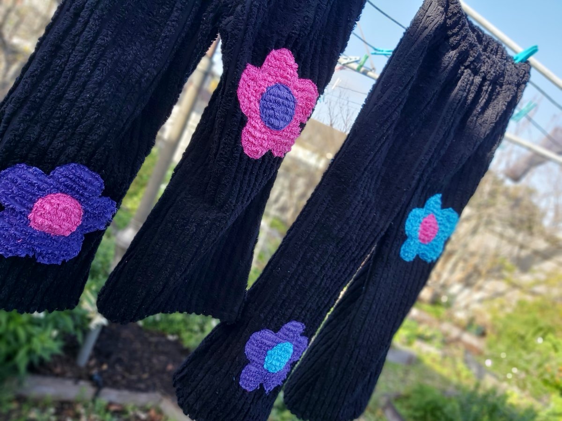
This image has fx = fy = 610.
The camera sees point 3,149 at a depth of 25.7 inches.
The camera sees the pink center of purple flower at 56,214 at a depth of 26.9 inches.
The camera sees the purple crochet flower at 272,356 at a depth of 32.4 inches.
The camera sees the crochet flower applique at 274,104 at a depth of 29.4 inches.
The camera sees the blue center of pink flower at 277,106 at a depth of 29.5 inches.
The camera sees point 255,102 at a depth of 28.8 inches.
